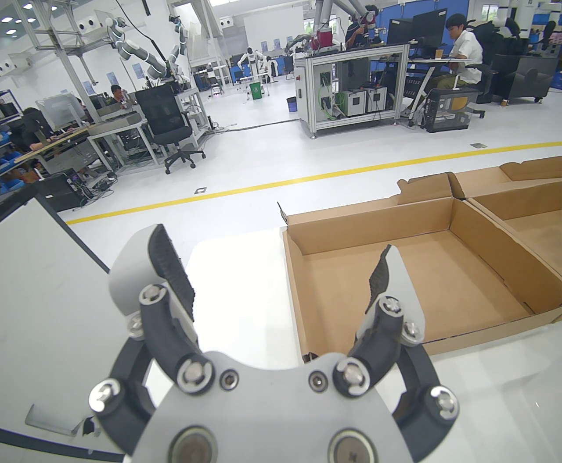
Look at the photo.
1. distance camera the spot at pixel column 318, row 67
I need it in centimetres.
244.0 centimetres
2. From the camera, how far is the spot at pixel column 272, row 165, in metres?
2.461 metres
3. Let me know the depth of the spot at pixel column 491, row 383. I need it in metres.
0.207 metres
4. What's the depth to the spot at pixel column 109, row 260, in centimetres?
165.0 centimetres
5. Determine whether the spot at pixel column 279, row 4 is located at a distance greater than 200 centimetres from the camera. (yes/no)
Yes
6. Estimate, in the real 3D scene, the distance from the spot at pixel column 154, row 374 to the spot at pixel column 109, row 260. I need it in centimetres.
180.2 centimetres
